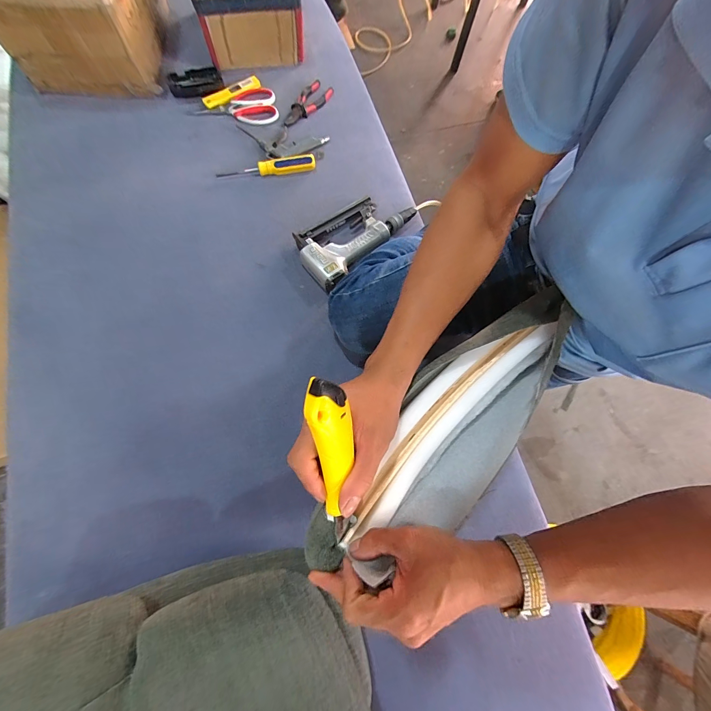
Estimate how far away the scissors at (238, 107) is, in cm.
68.4
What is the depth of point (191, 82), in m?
0.675
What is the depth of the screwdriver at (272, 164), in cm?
64.4
